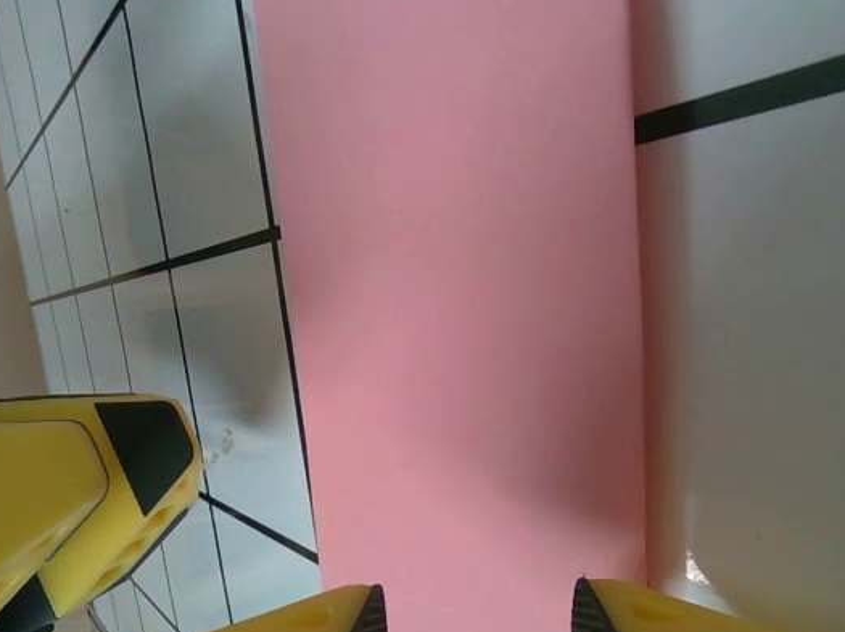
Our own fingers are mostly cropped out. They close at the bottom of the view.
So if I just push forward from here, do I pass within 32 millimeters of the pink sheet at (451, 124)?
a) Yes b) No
b)
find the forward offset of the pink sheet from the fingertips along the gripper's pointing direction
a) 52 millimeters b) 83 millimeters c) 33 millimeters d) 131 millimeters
a)
